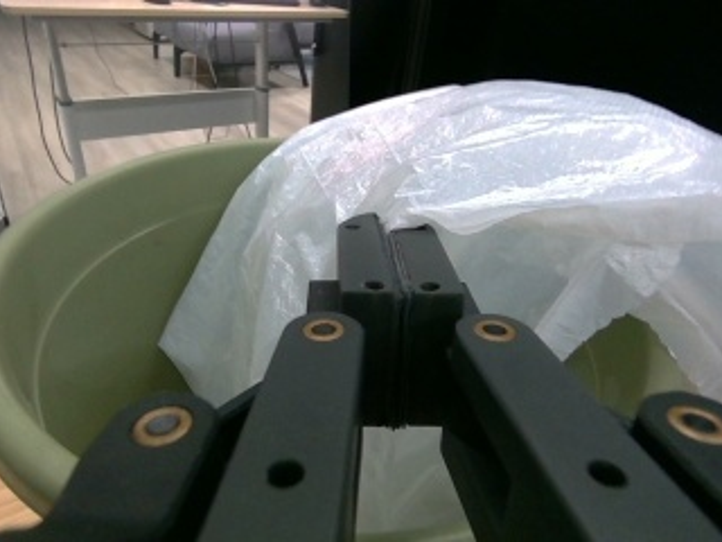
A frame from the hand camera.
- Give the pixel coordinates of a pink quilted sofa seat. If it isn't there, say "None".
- None
